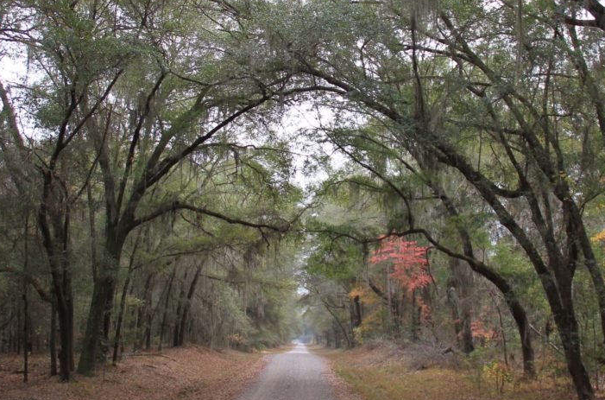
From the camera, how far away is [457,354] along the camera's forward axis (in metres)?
18.2

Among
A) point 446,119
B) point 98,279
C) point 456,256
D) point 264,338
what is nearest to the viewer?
point 446,119

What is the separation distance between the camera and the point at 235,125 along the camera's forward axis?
48.0 ft

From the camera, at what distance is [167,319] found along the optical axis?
2883 centimetres

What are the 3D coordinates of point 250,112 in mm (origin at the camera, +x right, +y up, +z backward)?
(-1268, 2164, -13375)

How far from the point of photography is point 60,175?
1179 cm

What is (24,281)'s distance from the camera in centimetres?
1332

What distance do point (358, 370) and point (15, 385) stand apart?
12493 mm

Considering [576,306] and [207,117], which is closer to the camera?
[576,306]

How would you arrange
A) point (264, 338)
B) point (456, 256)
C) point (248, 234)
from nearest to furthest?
point (456, 256) → point (248, 234) → point (264, 338)

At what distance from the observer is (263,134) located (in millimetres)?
13988

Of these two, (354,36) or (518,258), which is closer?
(354,36)

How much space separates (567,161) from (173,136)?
931cm

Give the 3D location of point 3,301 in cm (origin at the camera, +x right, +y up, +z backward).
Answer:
(-914, -309, -1738)

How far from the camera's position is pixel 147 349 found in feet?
86.7

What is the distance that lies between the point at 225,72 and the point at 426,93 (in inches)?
155

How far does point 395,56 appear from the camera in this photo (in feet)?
34.0

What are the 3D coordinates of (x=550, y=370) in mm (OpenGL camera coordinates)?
(5749, -3934, -12464)

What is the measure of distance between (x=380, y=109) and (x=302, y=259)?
2179 cm

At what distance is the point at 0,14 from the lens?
28.2ft

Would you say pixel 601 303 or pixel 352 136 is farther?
pixel 352 136

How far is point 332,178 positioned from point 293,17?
197 inches

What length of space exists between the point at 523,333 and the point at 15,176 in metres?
11.9
